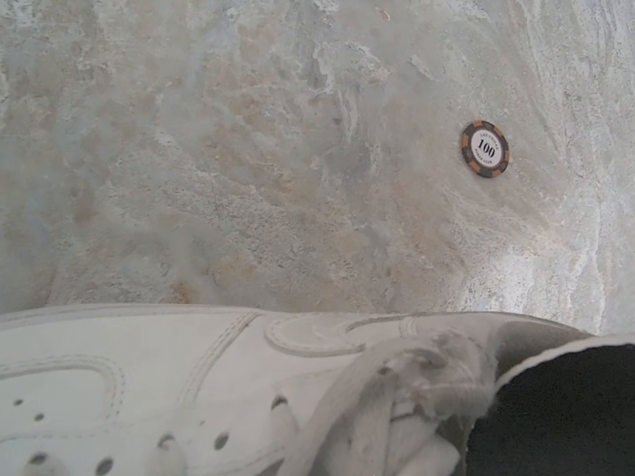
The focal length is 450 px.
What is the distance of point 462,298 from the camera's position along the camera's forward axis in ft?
0.914

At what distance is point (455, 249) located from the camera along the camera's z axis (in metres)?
0.285

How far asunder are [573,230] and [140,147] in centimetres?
29.2

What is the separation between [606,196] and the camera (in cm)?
33.7

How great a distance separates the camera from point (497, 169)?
30.9 centimetres

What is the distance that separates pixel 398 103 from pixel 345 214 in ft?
0.274

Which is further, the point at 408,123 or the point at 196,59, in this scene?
the point at 408,123

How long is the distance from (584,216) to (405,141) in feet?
0.517

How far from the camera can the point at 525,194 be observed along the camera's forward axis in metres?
0.312

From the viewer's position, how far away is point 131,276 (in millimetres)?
228

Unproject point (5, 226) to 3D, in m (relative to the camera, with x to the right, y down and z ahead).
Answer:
(-0.133, -0.004, 0.219)

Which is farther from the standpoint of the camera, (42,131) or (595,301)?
(595,301)

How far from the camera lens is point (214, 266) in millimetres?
240

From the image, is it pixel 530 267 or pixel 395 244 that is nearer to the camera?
pixel 395 244

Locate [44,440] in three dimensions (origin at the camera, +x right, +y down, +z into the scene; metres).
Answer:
(-0.066, 0.047, 0.120)

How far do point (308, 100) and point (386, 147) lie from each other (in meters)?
0.055

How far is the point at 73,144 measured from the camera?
0.769 feet
